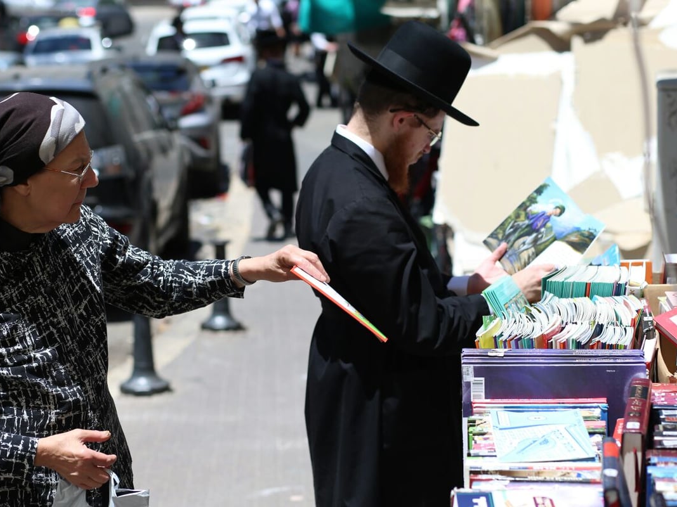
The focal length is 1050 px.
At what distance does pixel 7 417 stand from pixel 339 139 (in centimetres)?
126

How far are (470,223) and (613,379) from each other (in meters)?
3.53

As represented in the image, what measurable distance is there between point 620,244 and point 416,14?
20.6ft

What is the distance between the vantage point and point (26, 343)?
7.99 ft

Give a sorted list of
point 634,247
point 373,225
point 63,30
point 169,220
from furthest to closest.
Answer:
point 63,30, point 169,220, point 634,247, point 373,225

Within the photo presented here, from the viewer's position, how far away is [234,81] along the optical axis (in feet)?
70.6

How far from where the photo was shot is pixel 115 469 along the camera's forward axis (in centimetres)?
270

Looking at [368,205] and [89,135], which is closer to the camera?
[368,205]

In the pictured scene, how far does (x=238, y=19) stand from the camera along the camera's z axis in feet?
80.0

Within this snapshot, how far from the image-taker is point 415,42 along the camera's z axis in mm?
3084

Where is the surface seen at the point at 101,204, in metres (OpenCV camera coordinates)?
(-1.77, -0.37, 7.81)

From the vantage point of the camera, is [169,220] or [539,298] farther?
[169,220]

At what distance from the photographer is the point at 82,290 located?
2.61 meters

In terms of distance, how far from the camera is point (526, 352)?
2623 millimetres

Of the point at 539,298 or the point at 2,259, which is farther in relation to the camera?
the point at 539,298

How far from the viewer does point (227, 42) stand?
2233 centimetres

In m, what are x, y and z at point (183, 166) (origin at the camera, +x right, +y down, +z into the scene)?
(-1.55, -0.87, 10.47)

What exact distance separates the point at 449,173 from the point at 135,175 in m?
2.81

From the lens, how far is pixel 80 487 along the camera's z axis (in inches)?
97.4

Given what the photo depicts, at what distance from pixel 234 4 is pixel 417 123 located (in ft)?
108

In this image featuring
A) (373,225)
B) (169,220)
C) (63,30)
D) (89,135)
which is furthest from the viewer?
(63,30)

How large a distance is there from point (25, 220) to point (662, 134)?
98.2 inches

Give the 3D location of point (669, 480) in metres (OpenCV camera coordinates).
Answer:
(0.67, 0.46, 2.13)
